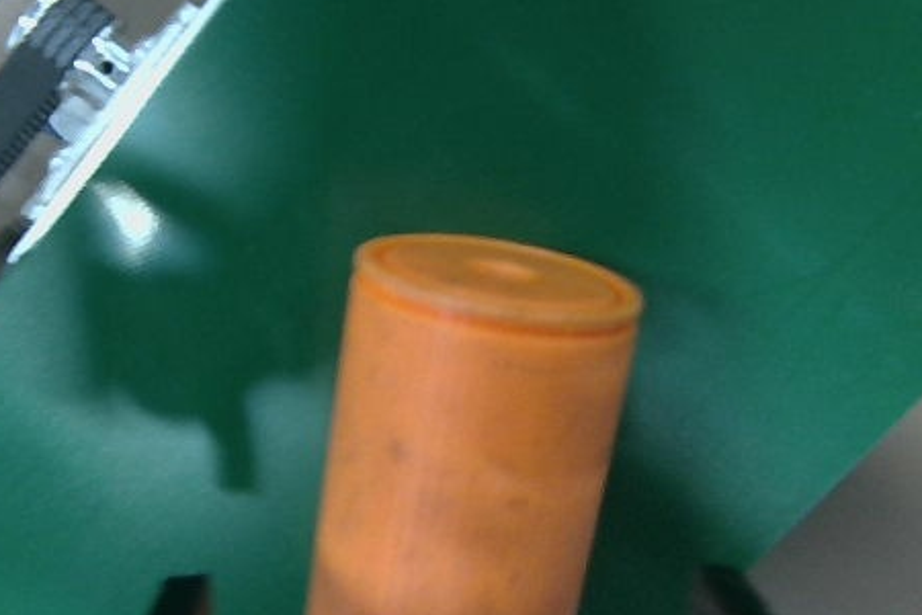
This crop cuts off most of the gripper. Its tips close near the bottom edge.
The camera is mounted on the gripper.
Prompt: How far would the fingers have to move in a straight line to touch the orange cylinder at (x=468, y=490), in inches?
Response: It measures 1.1 inches.

